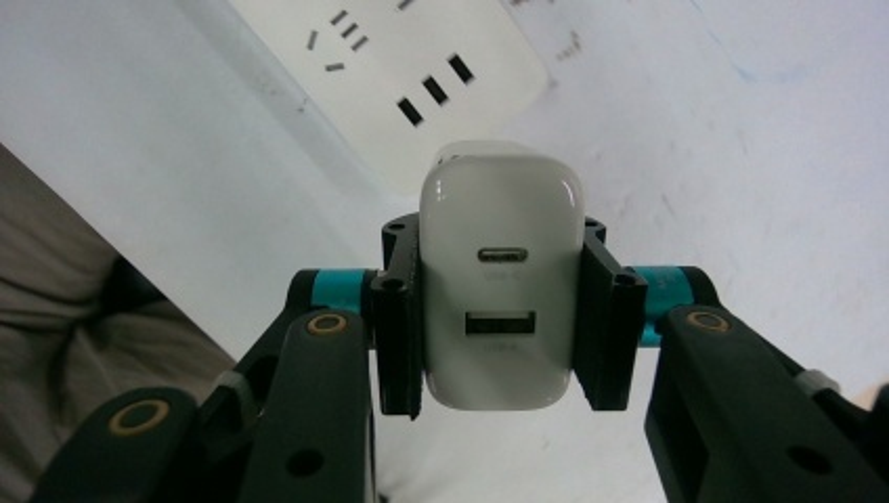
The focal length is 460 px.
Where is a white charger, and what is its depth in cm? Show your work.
Pixel: (502, 200)
Edge pixels: (424, 276), (577, 276)
Span in the image = 577 - 424 = 153 px
Physical span: about 3.2 cm
Depth = focal length * physical span / span in the image = 460 * 3.2 / 153 = 9.6 cm
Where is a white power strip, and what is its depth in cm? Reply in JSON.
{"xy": [418, 70], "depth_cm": 19.0}
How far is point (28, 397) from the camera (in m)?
0.367
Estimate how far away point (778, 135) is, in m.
0.235
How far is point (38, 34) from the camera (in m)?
0.204
